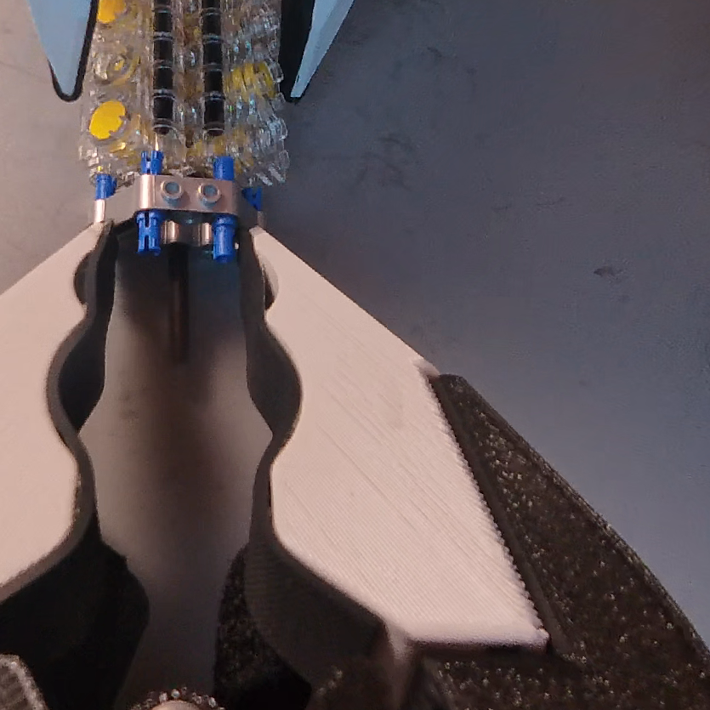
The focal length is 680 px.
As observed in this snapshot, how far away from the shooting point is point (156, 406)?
151 mm

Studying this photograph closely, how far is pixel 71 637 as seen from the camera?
71 mm

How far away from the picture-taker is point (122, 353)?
15.1 cm

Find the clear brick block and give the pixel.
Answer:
[180,58]

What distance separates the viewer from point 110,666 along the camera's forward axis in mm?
134

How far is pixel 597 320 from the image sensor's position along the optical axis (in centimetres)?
20.2

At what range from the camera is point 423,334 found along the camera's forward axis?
0.596 feet

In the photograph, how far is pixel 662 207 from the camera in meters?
0.221
